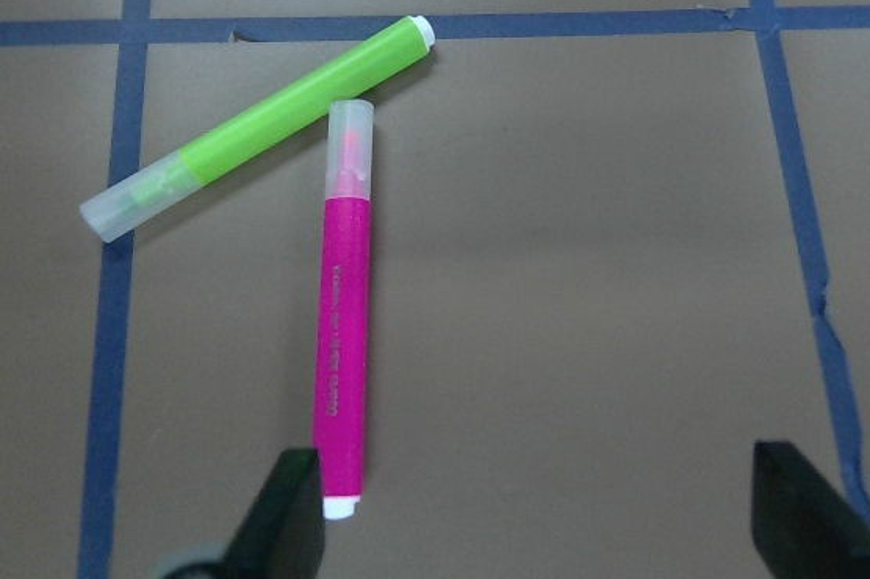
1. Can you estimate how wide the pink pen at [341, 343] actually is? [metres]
about 0.015 metres
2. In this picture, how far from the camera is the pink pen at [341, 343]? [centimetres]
about 22.7 centimetres
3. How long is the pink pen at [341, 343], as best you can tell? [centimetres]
about 13.4 centimetres
